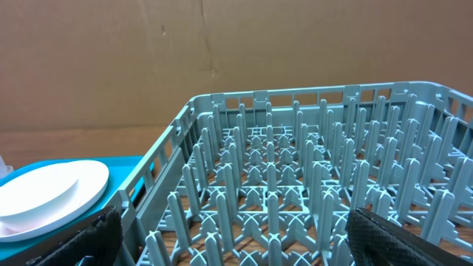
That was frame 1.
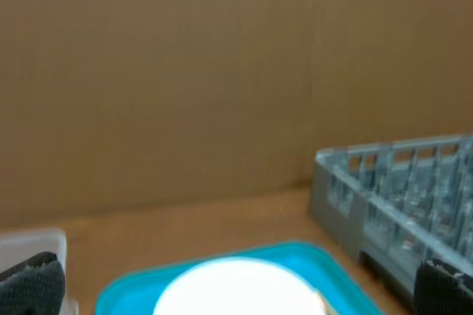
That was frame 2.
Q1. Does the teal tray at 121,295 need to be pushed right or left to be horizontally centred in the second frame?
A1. right

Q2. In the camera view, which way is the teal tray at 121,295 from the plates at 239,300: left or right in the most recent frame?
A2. left

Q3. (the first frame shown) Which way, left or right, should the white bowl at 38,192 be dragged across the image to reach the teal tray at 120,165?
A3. right

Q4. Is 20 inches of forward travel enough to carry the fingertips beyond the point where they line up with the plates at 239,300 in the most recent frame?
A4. yes

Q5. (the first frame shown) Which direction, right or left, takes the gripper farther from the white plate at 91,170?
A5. right

